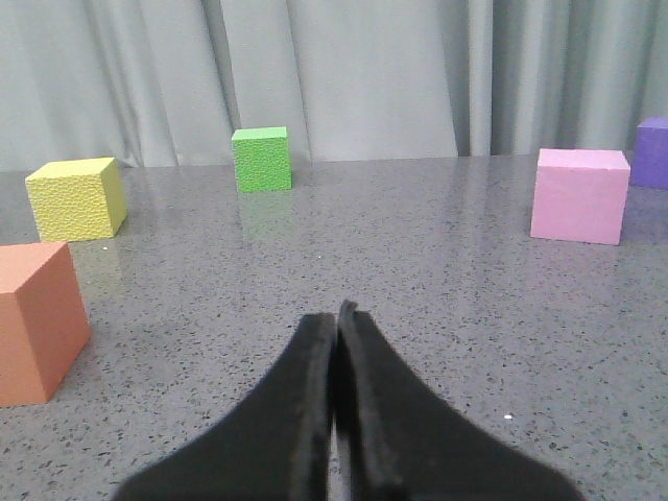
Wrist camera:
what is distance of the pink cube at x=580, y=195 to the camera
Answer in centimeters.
38.8

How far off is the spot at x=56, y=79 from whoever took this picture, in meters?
0.672

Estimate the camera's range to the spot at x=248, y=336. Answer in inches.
11.8

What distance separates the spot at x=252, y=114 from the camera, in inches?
26.3

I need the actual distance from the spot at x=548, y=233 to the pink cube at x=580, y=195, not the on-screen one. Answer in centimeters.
3.8

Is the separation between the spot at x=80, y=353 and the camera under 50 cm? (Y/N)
Y

